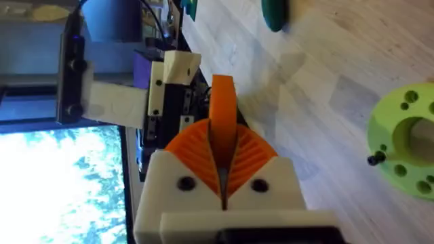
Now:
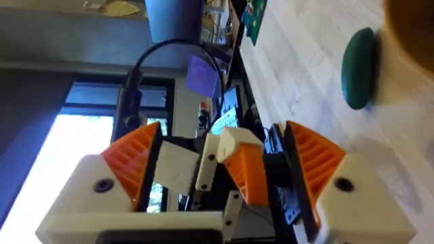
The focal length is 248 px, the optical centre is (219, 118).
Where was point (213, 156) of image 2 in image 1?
[160, 81]
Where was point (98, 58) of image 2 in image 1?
[30, 68]
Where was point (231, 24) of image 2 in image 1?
[171, 17]
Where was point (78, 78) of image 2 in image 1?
[8, 92]
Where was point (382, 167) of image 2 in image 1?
[300, 71]
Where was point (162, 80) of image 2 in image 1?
hidden
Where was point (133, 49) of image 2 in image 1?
hidden
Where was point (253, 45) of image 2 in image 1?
[193, 20]
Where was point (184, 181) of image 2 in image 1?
[139, 116]
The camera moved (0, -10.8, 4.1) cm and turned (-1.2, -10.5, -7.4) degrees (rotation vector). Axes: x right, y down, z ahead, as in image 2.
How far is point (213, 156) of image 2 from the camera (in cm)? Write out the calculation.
In image 1: (160, 81)
Lens distortion: small
Corrected for the turn = (160, 81) rotated by (1.2, 10.5, 7.4) degrees = (212, 72)
Disparity in y = 72 - 156 = -84 px
Pixels from centre = 72 - 118 = -46 px
Depth = (focal length · move down - pixels from centre · move ahead) / disparity = (248 · (-10.8) - (-46) · 4.1) / (-84) = (-2678.4 - (-188.6)) / (-84) = -2489.8 / (-84) = 29.6 cm
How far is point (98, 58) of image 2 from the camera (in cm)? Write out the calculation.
In image 1: (30, 68)
Lens distortion: small
Corrected for the turn = (30, 68) rotated by (1.2, 10.5, 7.4) degrees = (100, 49)
Disparity in y = 49 - 58 = -9 px, too small to triangulate
Depth by eye ≈ 284.0 cm
